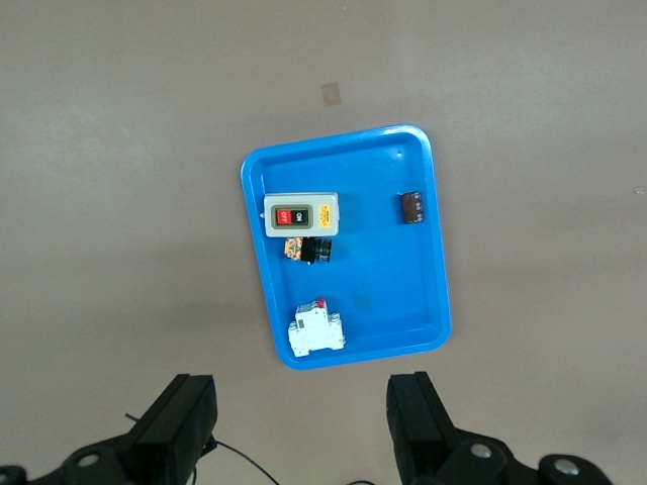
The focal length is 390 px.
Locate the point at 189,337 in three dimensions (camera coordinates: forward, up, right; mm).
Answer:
(618, -144, -217)

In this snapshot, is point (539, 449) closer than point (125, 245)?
No

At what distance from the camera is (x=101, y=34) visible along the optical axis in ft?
1.746

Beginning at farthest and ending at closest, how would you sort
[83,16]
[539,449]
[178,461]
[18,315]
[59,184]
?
[539,449], [18,315], [59,184], [83,16], [178,461]

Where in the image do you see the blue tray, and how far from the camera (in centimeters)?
[429, 263], 57.5 centimeters

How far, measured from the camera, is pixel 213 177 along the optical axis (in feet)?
1.868

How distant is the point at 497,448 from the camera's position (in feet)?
0.426

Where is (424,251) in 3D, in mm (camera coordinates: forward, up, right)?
(582, -6, 145)

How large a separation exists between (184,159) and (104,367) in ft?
1.190

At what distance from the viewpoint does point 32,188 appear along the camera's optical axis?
1.881 ft

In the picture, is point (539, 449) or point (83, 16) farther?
point (539, 449)

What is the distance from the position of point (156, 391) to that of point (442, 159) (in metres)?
0.579

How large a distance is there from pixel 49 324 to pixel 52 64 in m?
0.389

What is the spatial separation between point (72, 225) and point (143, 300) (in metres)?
0.152

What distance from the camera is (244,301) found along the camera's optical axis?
0.606m

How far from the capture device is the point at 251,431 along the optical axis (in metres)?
0.651

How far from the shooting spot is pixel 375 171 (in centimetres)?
56.6

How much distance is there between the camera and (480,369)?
627 millimetres
